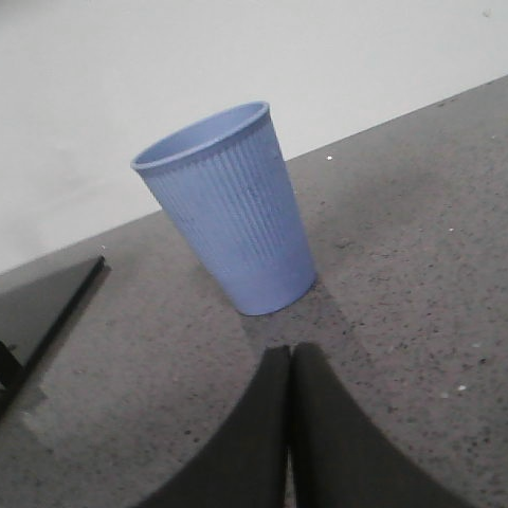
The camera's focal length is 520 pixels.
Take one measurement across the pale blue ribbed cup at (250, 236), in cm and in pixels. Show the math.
True size ~ 12.9 cm
Edges: (194, 123), (285, 306)
Size in pixels = sqrt((285 - 194)**2 + (306 - 123)**2) = 204 px
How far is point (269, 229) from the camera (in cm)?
28.0
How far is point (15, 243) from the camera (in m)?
0.625
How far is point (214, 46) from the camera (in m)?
0.535
